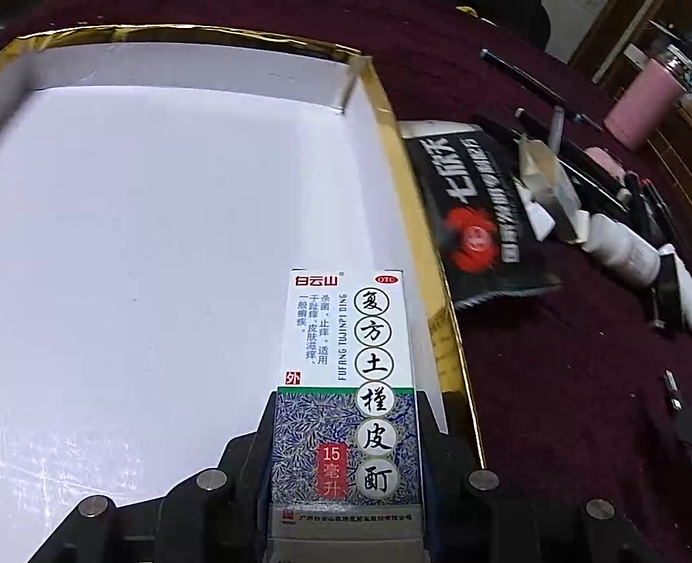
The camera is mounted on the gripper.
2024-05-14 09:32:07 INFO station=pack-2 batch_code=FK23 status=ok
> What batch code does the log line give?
FK23
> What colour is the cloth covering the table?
Dark maroon
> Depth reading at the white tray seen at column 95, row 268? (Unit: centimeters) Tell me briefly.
13 cm.
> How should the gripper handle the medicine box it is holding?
Hold it gently by its sides so the box isn't crushed and anything inside isn't damaged.
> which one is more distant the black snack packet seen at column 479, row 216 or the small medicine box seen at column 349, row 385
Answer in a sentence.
It would be the black snack packet.
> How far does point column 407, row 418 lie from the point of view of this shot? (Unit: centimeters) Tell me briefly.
9 cm or so.
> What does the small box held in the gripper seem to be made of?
Thin cardboard
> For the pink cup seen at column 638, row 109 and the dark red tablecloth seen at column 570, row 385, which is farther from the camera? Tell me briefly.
The pink cup.
